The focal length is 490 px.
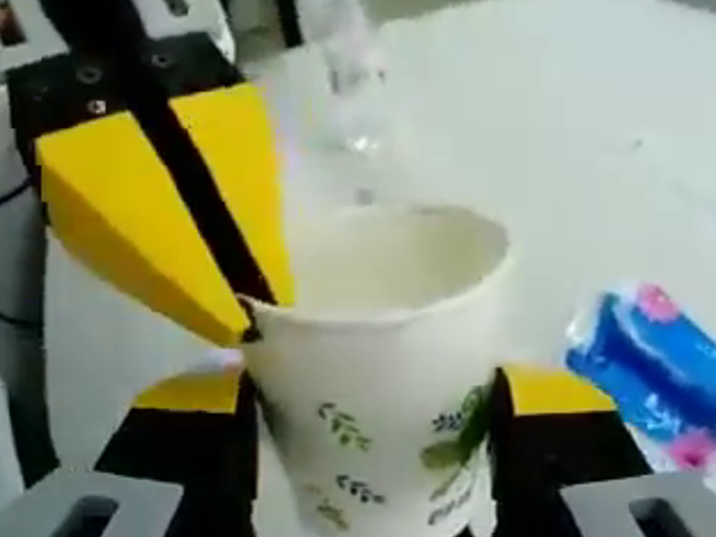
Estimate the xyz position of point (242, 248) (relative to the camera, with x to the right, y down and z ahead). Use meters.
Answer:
(-0.021, -0.003, 0.086)

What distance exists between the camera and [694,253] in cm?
33.2

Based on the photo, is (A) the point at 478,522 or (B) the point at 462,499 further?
(A) the point at 478,522

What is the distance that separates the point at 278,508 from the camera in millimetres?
253

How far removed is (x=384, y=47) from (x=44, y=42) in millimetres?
676

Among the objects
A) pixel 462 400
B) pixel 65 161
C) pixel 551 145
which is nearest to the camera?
pixel 65 161

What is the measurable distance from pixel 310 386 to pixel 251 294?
2.0cm

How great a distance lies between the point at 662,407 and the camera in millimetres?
248

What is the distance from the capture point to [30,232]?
1.538 ft

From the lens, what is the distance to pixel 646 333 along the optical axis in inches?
10.52

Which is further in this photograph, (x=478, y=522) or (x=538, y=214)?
(x=538, y=214)

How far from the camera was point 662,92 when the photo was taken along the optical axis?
50.7 centimetres

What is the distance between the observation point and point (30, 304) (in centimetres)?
42.0

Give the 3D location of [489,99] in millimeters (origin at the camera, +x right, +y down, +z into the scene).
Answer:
(159, -196, 538)

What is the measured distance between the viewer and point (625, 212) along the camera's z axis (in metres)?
0.378

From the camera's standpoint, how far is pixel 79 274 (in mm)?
398

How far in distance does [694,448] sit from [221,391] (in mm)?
273

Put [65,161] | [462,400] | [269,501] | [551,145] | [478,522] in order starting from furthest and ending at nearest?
[551,145], [269,501], [478,522], [462,400], [65,161]

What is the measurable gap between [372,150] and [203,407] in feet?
1.401

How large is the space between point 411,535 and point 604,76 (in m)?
0.625

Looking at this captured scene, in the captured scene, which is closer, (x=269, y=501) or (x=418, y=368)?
(x=418, y=368)

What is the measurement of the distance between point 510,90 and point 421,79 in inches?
4.70

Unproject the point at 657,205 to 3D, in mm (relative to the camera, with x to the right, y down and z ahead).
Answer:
(269, -43, 377)
